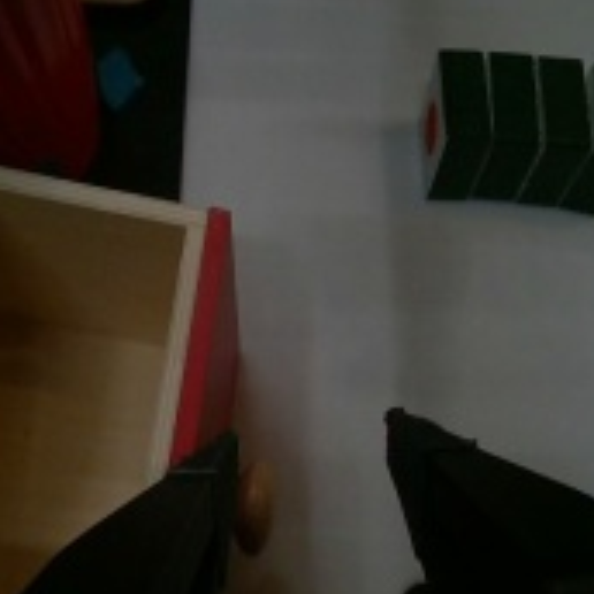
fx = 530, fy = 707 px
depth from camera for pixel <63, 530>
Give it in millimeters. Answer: Roughly 217 mm from the viewpoint.
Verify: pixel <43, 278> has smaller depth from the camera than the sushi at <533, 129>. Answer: yes
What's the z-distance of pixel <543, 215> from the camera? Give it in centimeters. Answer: Looks like 27.8 cm.
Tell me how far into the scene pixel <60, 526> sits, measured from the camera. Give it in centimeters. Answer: 21.7 cm or so.
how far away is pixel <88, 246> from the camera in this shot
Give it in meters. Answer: Around 0.187 m.
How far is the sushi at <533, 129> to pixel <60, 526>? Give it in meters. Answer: It's about 0.245 m.
